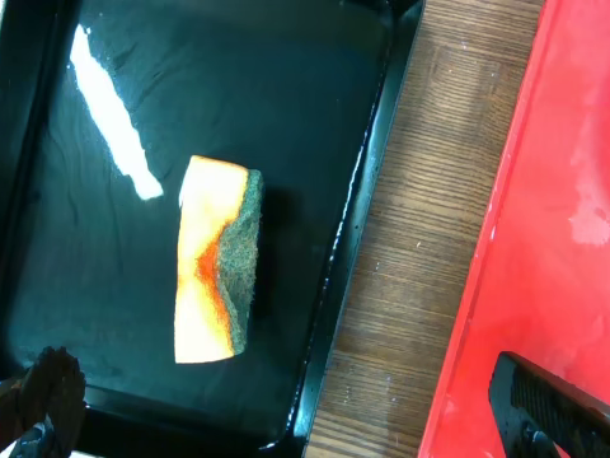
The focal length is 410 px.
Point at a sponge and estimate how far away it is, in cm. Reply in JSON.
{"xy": [223, 188], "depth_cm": 18.5}
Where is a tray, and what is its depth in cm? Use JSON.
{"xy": [256, 83], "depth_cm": 22.5}
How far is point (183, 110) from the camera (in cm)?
22.6
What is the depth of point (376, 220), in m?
0.236
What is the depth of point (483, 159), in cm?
23.4
